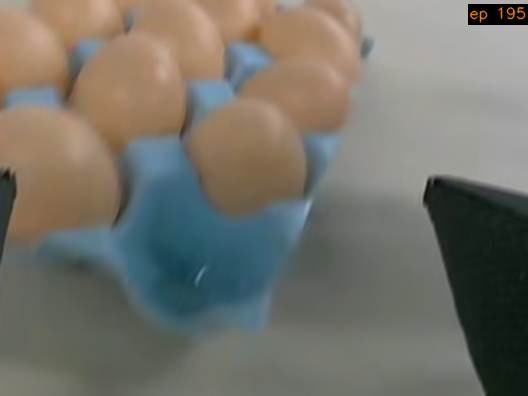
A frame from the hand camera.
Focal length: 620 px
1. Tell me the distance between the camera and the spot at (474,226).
roughly 96 millimetres
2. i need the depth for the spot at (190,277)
roughly 181 millimetres
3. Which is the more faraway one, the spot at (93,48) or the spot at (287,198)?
the spot at (93,48)
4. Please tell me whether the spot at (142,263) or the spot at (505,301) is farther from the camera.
the spot at (142,263)
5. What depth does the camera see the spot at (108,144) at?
roughly 193 millimetres
